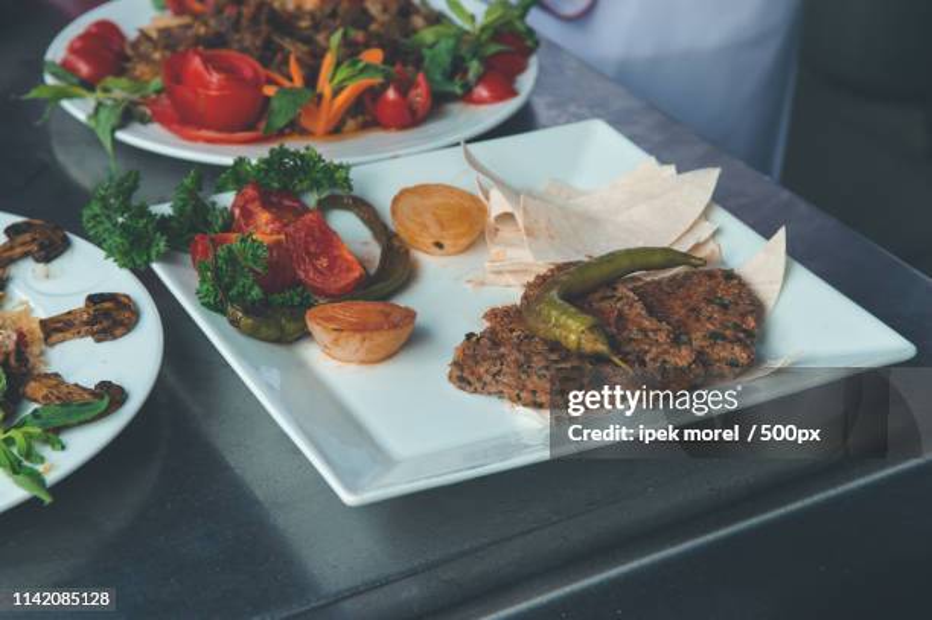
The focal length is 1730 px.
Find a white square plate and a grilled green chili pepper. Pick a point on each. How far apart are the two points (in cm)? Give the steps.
White square plate: pixel (418, 395), depth ≈ 76.6 cm
Grilled green chili pepper: pixel (372, 290), depth ≈ 82.2 cm
Gap across the image ≈ 5.3 cm
Depth gap = 82.2 - 76.6 = 5.6 cm
Straight-line distance = √(gap across the image² + depth gap²) = √(5.3² + 5.6²) = 7.7 cm
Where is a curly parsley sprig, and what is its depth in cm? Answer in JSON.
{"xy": [145, 224], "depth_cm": 81.1}
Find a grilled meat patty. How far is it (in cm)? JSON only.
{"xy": [638, 329], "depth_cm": 75.8}
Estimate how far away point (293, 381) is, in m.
0.759
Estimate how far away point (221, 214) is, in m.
0.850
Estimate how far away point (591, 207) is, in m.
0.877
